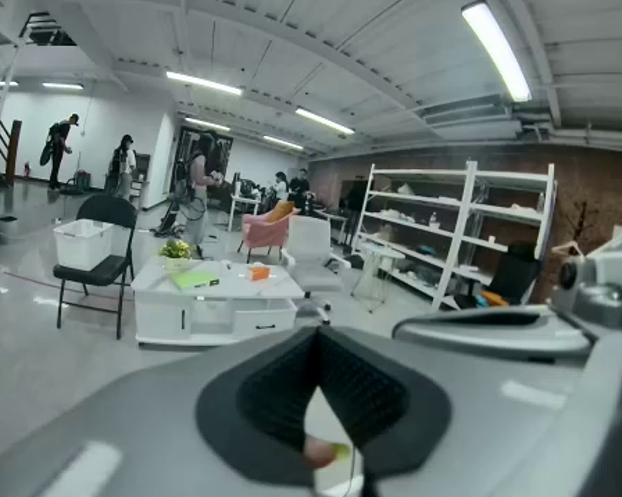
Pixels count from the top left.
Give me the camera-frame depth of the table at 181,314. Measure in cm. About 104 cm
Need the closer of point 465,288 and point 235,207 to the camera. Point 465,288
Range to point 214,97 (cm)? About 377 cm
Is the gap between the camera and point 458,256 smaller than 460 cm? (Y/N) Y
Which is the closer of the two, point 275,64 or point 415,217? Point 275,64
